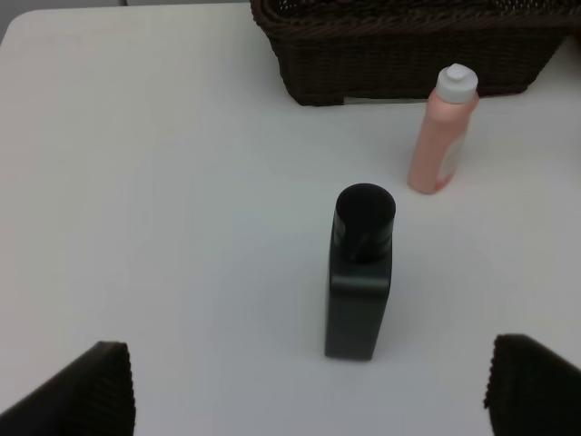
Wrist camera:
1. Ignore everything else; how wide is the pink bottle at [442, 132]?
Approximately 33 millimeters
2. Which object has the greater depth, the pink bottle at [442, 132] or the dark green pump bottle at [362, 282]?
The pink bottle
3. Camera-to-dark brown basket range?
Approximately 489 millimeters
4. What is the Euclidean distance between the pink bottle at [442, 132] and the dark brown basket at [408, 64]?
Approximately 114 millimeters
